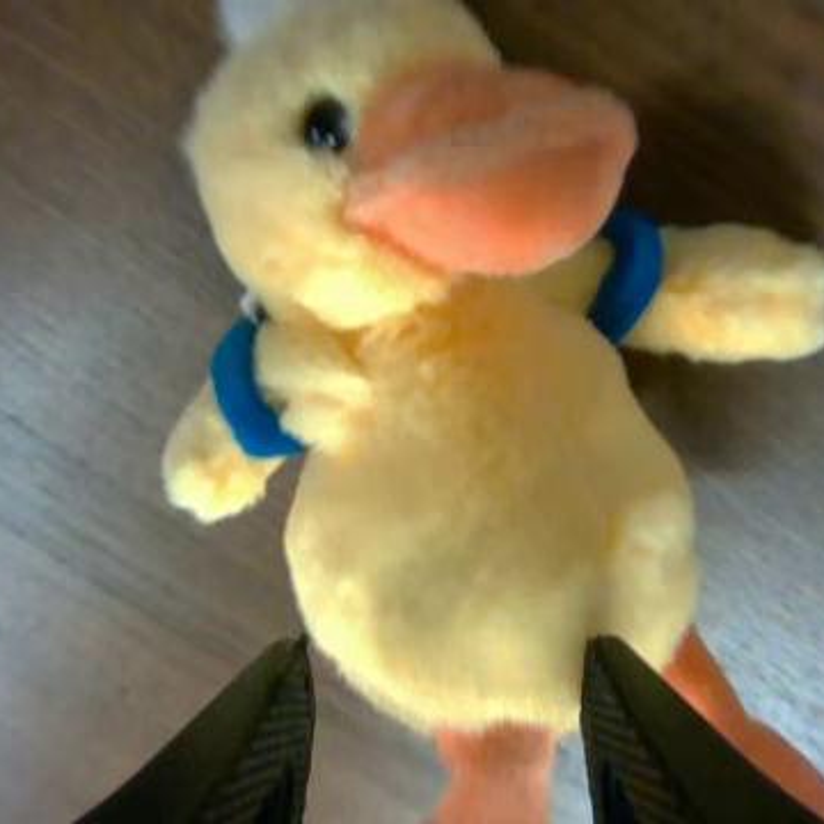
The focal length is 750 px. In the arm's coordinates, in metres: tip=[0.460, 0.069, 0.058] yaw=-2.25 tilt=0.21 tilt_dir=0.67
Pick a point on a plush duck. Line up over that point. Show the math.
Plush duck: at (408, 163)
Spot straight below the gripper: (450, 665)
Gap right in the image ≈ -0.007 m
Gap up in the image ≈ 0.061 m
Image right, in the arm's axes = (cos(yaw), sin(yaw)) = (cos(-2.25), sin(-2.25)) = (-0.628, -0.778)
Image up, in the arm's axes = (-sin(yaw), cos(yaw)) = (0.778, -0.628)
Move = gap right * image right + gap up * image up = -0.007 * (-0.628, -0.778) + 0.061 * (0.778, -0.628) = (0.052, -0.033) m
New position = tip + move = (0.460, 0.069) + (0.052, -0.033) = (0.512, 0.036) m
Distance to move = sqrt(0.052^2 + (-0.033)^2) = 0.062 m
Lined up already (within 0.02 m)? 0.062 >= 0.02, so no
